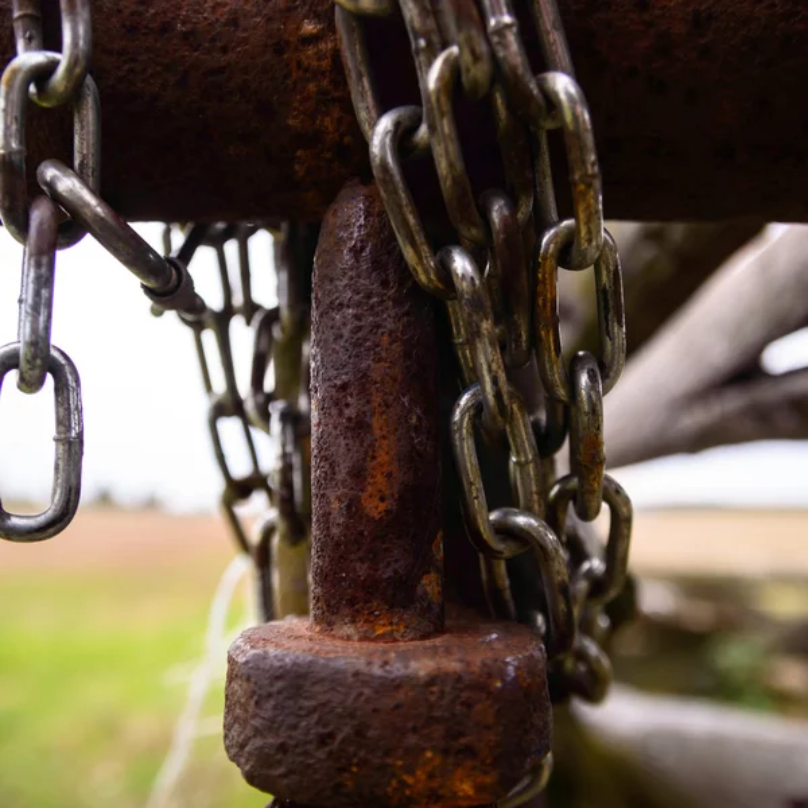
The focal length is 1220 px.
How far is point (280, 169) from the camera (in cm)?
23.1
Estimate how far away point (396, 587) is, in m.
0.22
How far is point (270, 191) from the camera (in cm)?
23.4
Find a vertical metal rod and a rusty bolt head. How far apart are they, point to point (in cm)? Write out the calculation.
Vertical metal rod: at (372, 434), depth ≈ 22.0 cm
Rusty bolt head: at (387, 715), depth ≈ 20.1 cm
Difference across the image ≈ 4.6 cm
Depth difference = 22.0 − 20.1 = 1.9 cm
Distance = √(difference across the image² + depth difference²) = √(4.6² + 1.9²) = 5.0 cm
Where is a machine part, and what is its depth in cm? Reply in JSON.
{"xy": [381, 577], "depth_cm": 21.8}
